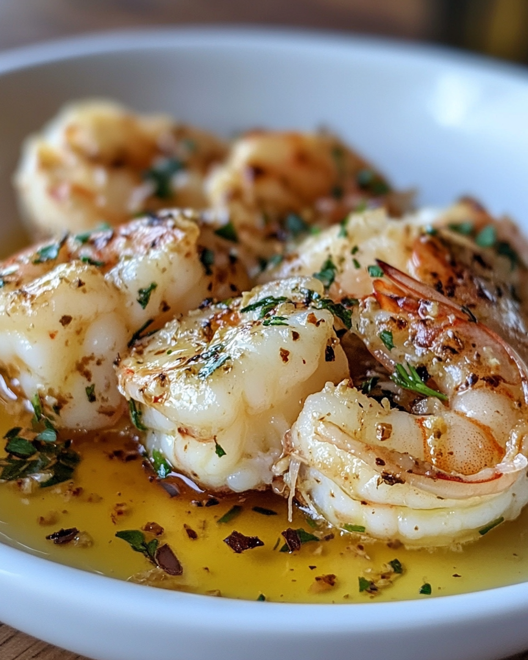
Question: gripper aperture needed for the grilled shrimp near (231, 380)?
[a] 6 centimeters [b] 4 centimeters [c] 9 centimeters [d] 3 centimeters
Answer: [d]

